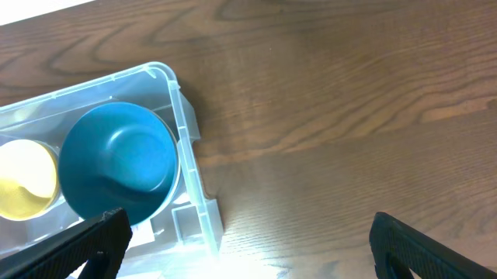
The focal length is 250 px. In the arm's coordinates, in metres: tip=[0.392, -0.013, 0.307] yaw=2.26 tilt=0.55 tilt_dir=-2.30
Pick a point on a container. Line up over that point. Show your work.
Container: pixel (175, 243)
Going straight down, the gripper lands at: (265, 182)
Error right in the picture ~ -0.149 m
Error up in the picture ~ -0.102 m
Picture right, in the arm's axes = (cos(yaw), sin(yaw)) = (cos(2.26), sin(2.26)) = (-0.636, 0.772)
Picture up, in the arm's axes = (-sin(yaw), cos(yaw)) = (-0.772, -0.636)
Move = error right * picture right + error up * picture up = -0.149 * (-0.636, 0.772) + (-0.102) * (-0.772, -0.636) = (0.174, -0.050) m
Target = tip + move = (0.392, -0.013) + (0.174, -0.050) = (0.566, -0.063) m
Distance to move = sqrt(0.174**2 + (-0.050)**2) = 0.181 m
Already lined up (within 0.02 m)? 0.181 >= 0.02, so no
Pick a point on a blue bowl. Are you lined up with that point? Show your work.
Blue bowl: pixel (119, 163)
Going straight down, the gripper lands at: (265, 182)
Error right in the picture ~ -0.229 m
Error up in the picture ~ 0.028 m
Picture right, in the arm's axes = (cos(yaw), sin(yaw)) = (cos(2.26), sin(2.26)) = (-0.636, 0.772)
Picture up, in the arm's axes = (-sin(yaw), cos(yaw)) = (-0.772, -0.636)
Move = error right * picture right + error up * picture up = -0.229 * (-0.636, 0.772) + 0.028 * (-0.772, -0.636) = (0.124, -0.195) m
Target = tip + move = (0.392, -0.013) + (0.124, -0.195) = (0.516, -0.208) m
Distance to move = sqrt(0.124**2 + (-0.195)**2) = 0.231 m
Lined up (within 0.02 m)? 0.231 >= 0.02, so no
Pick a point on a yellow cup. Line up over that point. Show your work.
Yellow cup: pixel (28, 162)
Going straight down, the gripper lands at: (265, 182)
Error right in the picture ~ -0.363 m
Error up in the picture ~ 0.028 m
Picture right, in the arm's axes = (cos(yaw), sin(yaw)) = (cos(2.26), sin(2.26)) = (-0.636, 0.772)
Picture up, in the arm's axes = (-sin(yaw), cos(yaw)) = (-0.772, -0.636)
Move = error right * picture right + error up * picture up = -0.363 * (-0.636, 0.772) + 0.028 * (-0.772, -0.636) = (0.209, -0.298) m
Target = tip + move = (0.392, -0.013) + (0.209, -0.298) = (0.601, -0.311) m
Distance to move = sqrt(0.209**2 + (-0.298)**2) = 0.364 m
Already lined up (within 0.02 m)? 0.364 >= 0.02, so no
